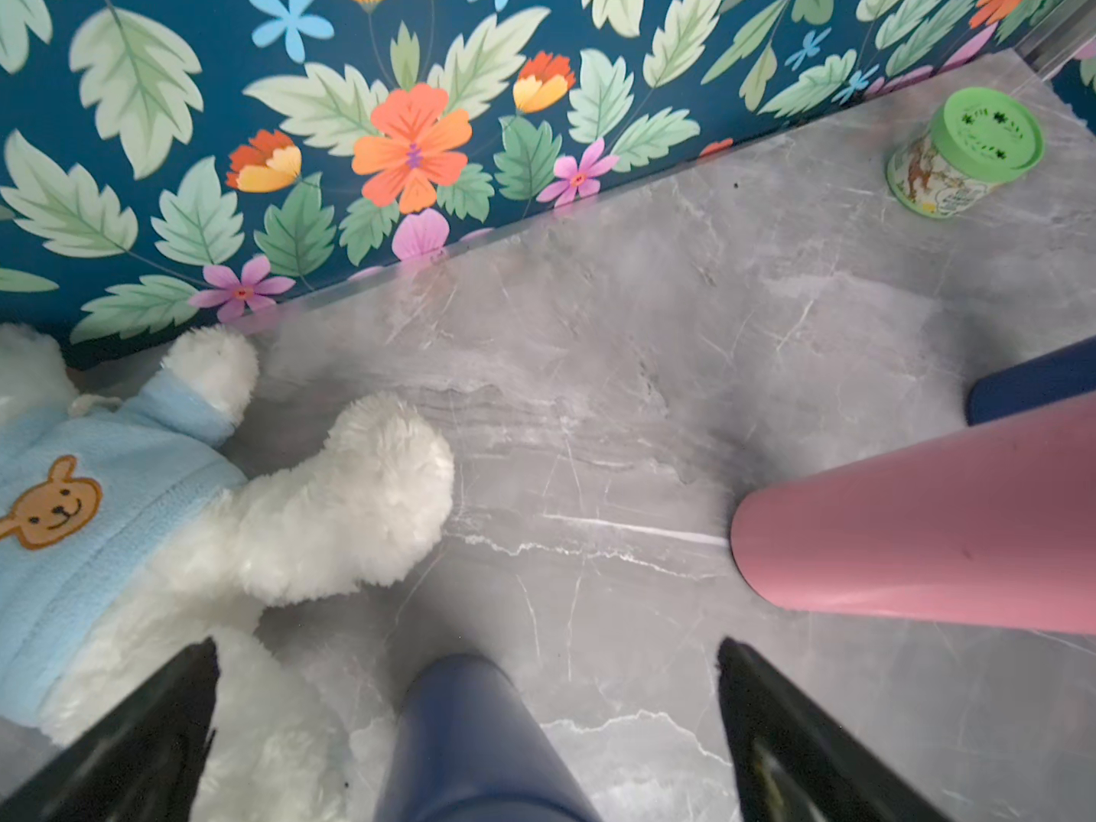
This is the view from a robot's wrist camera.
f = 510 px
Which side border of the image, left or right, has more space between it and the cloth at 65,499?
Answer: right
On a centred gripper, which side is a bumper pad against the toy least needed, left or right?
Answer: right
